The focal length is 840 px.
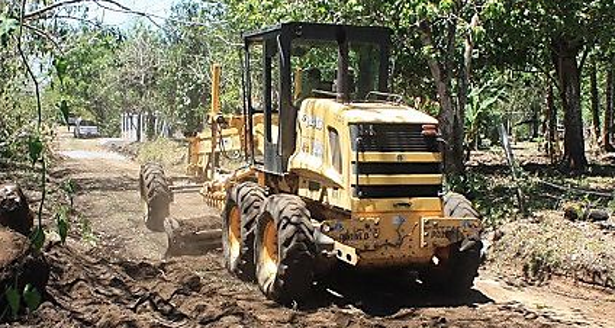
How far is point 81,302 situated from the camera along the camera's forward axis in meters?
8.79

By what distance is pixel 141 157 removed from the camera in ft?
123

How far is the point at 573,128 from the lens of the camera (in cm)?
2386

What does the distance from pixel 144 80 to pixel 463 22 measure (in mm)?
41745

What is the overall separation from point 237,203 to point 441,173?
2.63 meters

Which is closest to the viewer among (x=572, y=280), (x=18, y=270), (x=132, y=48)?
(x=18, y=270)

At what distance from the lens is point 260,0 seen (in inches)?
619

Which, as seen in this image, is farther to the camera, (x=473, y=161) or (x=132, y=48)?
(x=132, y=48)

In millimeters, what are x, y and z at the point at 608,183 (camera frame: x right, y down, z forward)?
(6762, 435, 18956)

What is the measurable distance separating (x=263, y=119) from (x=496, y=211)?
5089 mm

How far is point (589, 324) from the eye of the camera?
27.8 feet

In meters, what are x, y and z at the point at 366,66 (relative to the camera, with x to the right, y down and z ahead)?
(0.70, -1.17, 9.99)

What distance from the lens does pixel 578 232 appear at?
11.6m

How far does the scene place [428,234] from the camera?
8.51m

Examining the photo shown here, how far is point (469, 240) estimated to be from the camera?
29.3ft

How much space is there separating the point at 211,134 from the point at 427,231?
5.99 metres

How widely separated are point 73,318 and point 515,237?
666cm

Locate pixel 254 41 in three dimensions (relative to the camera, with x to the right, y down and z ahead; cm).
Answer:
(-66, -153, 1040)

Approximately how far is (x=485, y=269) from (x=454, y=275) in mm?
2655

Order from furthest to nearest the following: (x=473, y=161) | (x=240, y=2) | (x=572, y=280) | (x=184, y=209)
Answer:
(x=473, y=161)
(x=240, y=2)
(x=184, y=209)
(x=572, y=280)

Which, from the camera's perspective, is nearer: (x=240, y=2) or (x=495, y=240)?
(x=495, y=240)

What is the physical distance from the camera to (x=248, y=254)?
32.0 feet

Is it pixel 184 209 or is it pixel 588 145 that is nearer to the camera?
pixel 184 209
